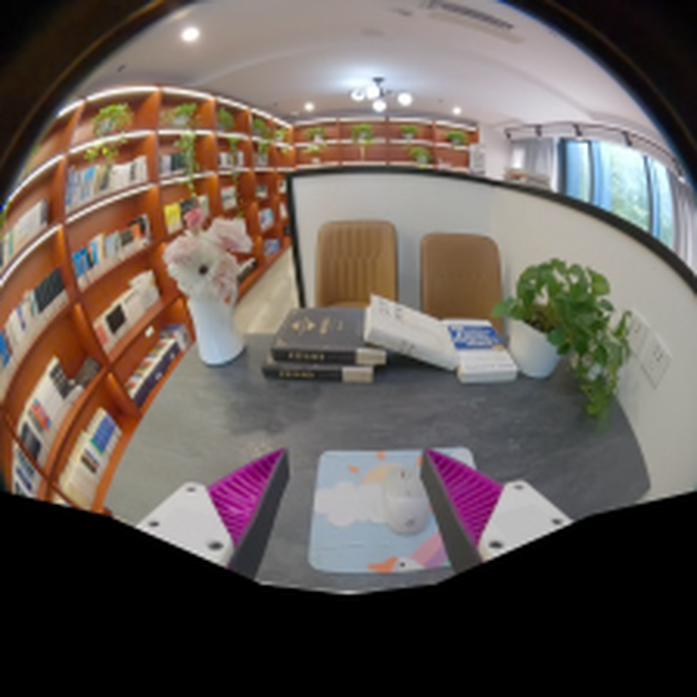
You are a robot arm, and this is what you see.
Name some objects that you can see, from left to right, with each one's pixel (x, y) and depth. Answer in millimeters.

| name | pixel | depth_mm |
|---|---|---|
| pink artificial flower | [194, 219] | 406 |
| white flower vase | [216, 331] | 592 |
| black hardcover book | [275, 368] | 565 |
| black hardcover book | [306, 334] | 592 |
| green potted plant | [318, 132] | 3502 |
| light blue mouse pad | [350, 533] | 310 |
| brown leather chair | [356, 259] | 1355 |
| green potted plant | [362, 135] | 3500 |
| white book | [390, 325] | 552 |
| white computer mouse | [406, 499] | 318 |
| green potted plant | [418, 154] | 3571 |
| green potted plant | [455, 138] | 3267 |
| brown leather chair | [458, 272] | 1085 |
| white book | [480, 353] | 569 |
| white flower vase | [527, 346] | 505 |

